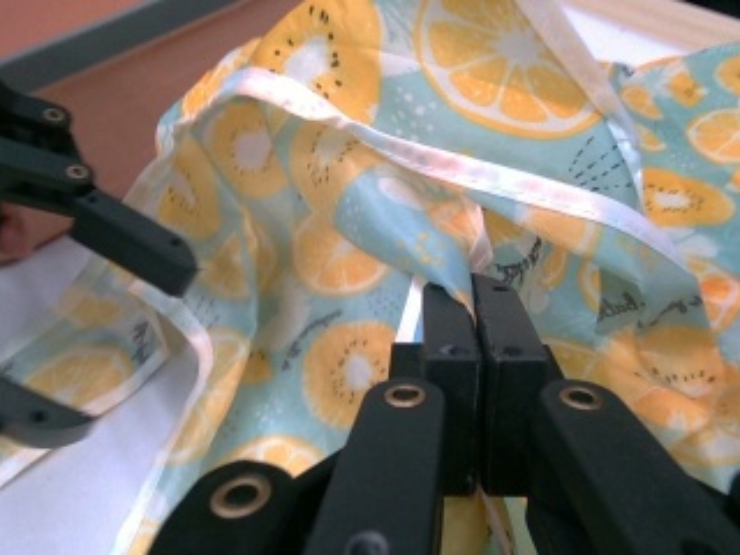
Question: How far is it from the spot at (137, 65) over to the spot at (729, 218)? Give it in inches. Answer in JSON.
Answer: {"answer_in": 11.0}

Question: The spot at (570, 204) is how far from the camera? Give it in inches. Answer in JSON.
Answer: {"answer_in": 4.6}

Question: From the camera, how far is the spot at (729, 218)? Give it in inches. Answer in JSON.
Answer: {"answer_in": 8.1}

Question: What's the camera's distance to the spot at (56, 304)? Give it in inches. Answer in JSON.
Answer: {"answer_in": 10.0}

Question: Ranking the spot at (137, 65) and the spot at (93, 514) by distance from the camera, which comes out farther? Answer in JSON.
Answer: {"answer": "spot at (137, 65)"}

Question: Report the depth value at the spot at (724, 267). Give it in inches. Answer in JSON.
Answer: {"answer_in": 7.6}

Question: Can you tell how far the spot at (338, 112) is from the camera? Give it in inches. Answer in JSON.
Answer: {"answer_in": 5.1}

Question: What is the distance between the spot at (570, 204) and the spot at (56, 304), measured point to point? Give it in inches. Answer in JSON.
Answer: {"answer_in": 9.6}

